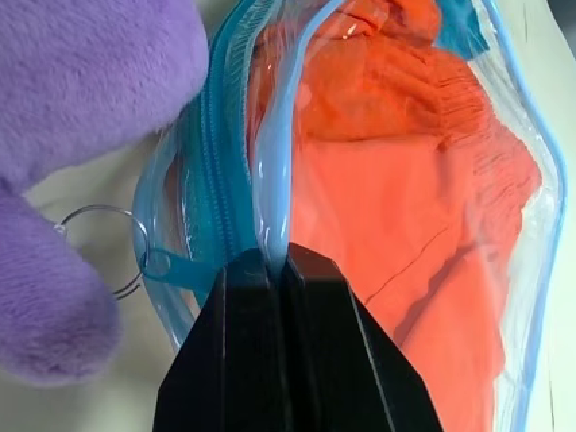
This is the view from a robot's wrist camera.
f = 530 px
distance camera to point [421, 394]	0.06 m
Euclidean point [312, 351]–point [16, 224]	0.06 m
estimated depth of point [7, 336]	0.08 m
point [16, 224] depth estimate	0.09 m
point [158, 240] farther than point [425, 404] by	0.05 m
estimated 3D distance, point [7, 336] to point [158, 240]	0.04 m
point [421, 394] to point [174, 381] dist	0.03 m
